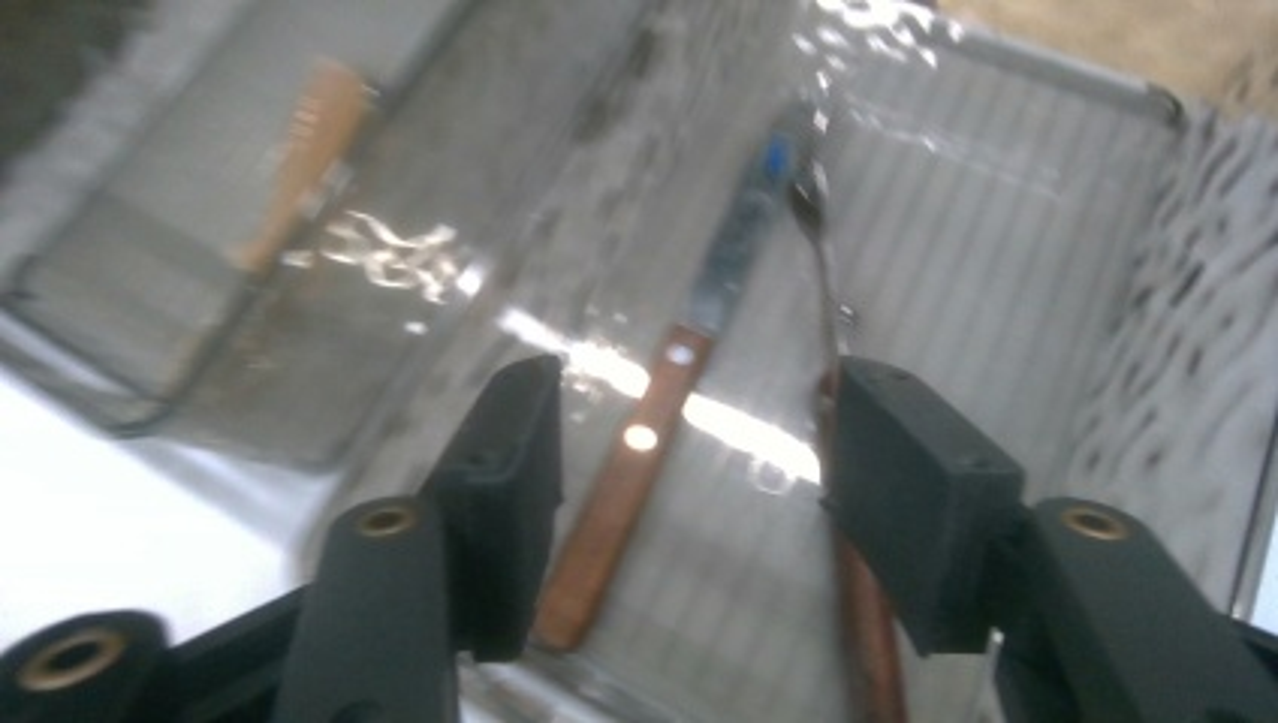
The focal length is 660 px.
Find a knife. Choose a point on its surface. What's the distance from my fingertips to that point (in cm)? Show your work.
Where the fingertips would meet: at (689, 411), depth: about 11.2 cm
Knife: at (592, 549), depth: about 18.4 cm
Forward = object depth - fingertip depth = 18.4 - 11.2 = 7.2 cm
Right of the fingertips: about -2.1 cm
Down from the fingertips: about 4.4 cm
Total distance = sqrt(forward^2 + right^2 + down^2) = sqrt(7.2^2 + (-2.1)^2 + 4.4^2) = 8.7 cm
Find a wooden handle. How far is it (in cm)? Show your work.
Pixel: (574, 591)
Edge pixels: (549, 647), (693, 332)
Size in pixels = sqrt((693 - 549)^2 + (647 - 332)^2) = 346 px
Real size: about 10.0 cm
Distance = focal length * real size / size in pixels = 660 * 10.0 / 346 = 19.1 cm
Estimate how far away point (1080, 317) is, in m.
0.204
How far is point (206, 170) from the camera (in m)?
0.242
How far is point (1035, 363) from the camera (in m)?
0.201
